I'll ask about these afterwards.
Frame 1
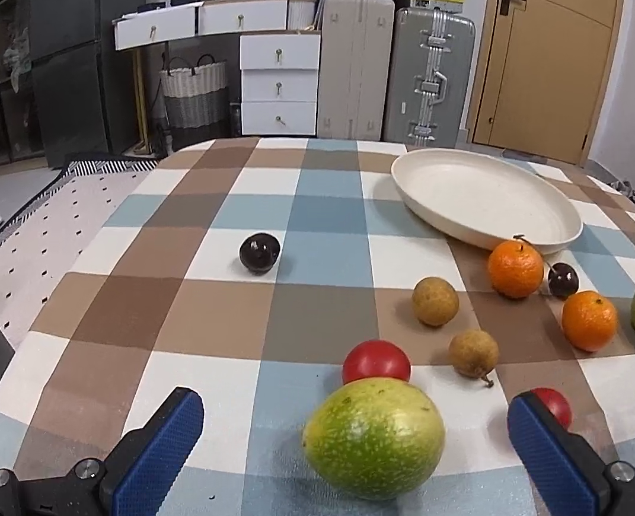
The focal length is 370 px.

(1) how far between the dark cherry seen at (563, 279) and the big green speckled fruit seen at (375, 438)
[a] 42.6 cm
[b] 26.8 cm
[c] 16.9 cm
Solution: [b] 26.8 cm
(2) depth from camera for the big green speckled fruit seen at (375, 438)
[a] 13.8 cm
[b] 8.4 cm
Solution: [a] 13.8 cm
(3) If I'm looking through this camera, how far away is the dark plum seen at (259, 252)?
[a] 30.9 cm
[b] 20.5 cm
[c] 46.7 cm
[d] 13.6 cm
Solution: [a] 30.9 cm
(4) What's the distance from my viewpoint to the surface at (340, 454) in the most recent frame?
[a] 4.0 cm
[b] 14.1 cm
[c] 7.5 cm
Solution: [b] 14.1 cm
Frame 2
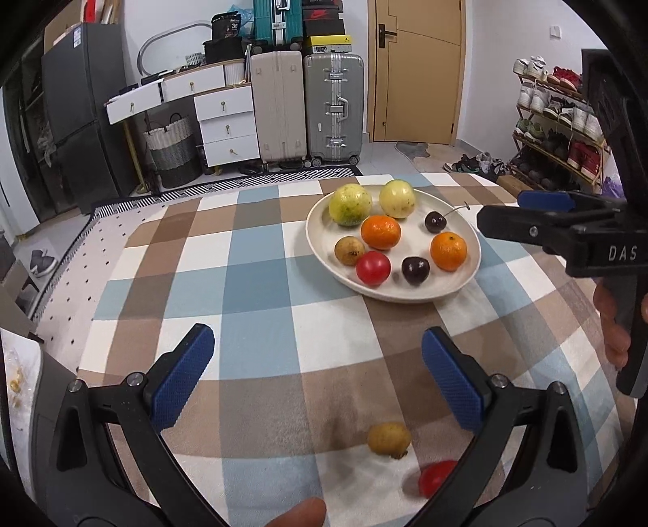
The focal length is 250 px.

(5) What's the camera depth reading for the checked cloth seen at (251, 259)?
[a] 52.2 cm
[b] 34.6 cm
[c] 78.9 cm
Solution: [b] 34.6 cm
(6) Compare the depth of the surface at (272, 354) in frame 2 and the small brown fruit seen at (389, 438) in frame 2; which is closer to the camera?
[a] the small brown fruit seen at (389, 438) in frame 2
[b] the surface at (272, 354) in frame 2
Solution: [a] the small brown fruit seen at (389, 438) in frame 2
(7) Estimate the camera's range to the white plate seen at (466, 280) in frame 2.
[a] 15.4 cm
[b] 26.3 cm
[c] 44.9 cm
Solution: [b] 26.3 cm
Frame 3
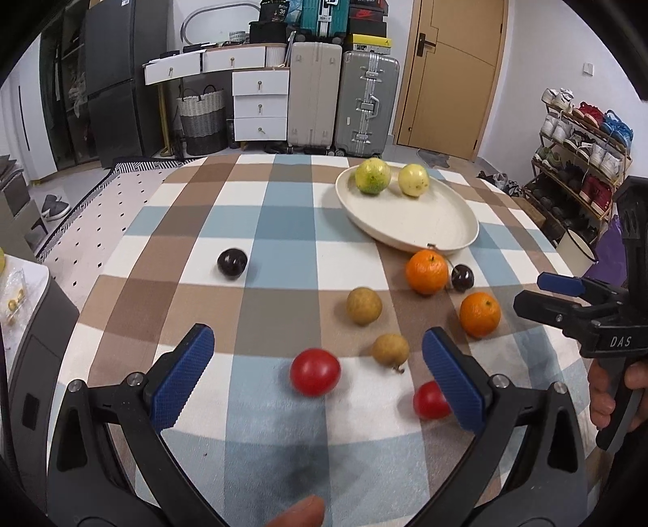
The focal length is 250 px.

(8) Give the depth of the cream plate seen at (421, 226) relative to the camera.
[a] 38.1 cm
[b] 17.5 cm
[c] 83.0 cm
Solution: [a] 38.1 cm
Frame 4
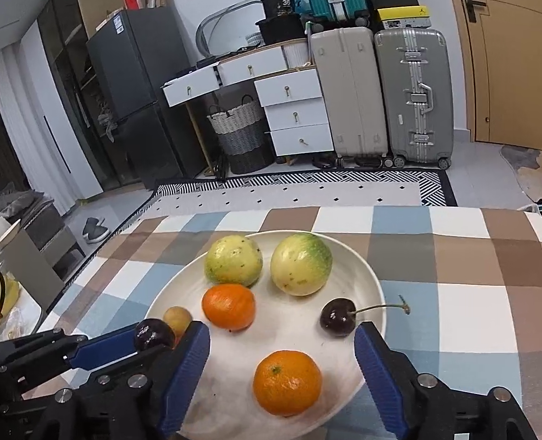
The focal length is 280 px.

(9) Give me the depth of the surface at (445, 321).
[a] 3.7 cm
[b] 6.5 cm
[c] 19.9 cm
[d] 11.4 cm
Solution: [c] 19.9 cm
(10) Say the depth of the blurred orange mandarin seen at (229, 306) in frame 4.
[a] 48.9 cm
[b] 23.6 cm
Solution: [b] 23.6 cm
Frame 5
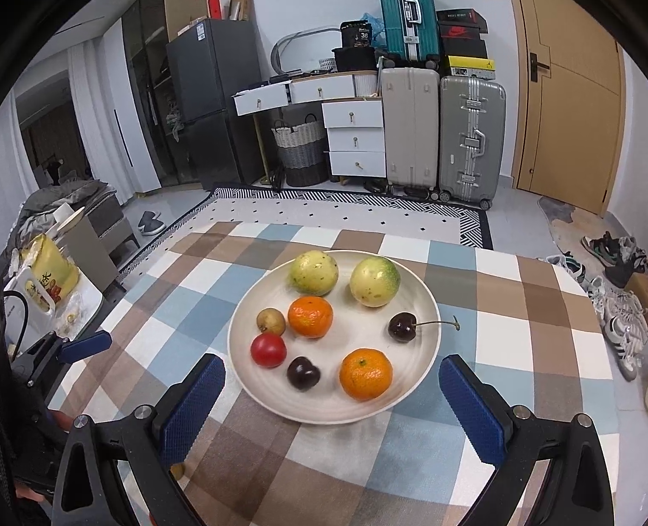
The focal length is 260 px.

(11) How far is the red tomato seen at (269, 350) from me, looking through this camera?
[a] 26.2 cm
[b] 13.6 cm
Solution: [a] 26.2 cm
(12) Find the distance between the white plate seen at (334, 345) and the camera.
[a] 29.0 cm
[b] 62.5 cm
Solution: [a] 29.0 cm
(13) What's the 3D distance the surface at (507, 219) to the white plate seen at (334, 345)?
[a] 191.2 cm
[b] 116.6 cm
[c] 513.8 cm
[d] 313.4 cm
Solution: [a] 191.2 cm
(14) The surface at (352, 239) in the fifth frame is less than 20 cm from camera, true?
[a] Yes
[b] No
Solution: [b] No
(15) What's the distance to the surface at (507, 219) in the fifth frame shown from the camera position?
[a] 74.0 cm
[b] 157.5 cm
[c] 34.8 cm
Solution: [b] 157.5 cm
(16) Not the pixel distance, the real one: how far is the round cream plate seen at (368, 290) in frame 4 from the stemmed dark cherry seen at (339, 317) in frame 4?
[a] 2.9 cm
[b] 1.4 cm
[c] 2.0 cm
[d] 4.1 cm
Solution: [d] 4.1 cm
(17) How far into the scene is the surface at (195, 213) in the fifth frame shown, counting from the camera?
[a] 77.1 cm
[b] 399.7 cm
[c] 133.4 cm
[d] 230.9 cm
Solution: [d] 230.9 cm
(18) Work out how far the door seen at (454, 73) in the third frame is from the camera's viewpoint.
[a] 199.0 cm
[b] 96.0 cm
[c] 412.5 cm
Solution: [a] 199.0 cm
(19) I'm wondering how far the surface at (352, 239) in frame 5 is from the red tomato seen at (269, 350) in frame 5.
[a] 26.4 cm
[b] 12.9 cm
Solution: [a] 26.4 cm
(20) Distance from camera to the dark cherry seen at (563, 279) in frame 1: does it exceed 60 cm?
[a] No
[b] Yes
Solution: [a] No
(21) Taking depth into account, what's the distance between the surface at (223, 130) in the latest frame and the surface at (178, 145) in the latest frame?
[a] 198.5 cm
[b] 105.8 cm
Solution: [b] 105.8 cm
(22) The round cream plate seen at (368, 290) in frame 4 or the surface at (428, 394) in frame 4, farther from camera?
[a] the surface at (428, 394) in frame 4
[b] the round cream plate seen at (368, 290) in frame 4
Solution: [b] the round cream plate seen at (368, 290) in frame 4
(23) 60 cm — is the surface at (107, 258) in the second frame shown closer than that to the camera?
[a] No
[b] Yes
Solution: [a] No
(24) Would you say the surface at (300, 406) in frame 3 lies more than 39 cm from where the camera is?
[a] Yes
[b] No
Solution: [b] No
